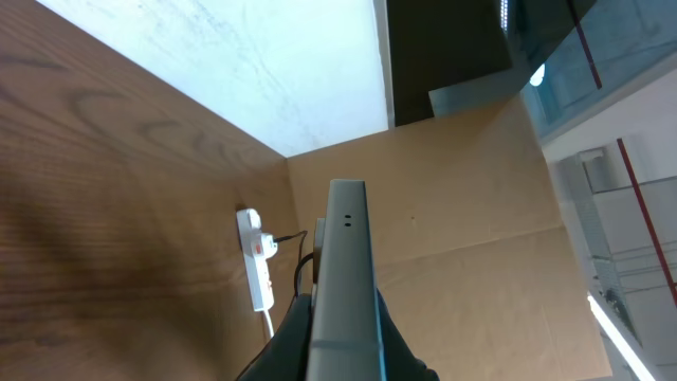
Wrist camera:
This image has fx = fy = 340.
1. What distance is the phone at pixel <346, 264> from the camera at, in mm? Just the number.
90
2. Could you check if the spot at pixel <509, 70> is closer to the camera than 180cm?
Yes.
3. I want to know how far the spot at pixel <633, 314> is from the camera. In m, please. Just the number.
2.564
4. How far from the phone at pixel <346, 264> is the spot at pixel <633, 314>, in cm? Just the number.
343.4
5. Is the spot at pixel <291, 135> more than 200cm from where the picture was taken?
No.
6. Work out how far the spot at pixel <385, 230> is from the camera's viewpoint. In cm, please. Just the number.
106.2
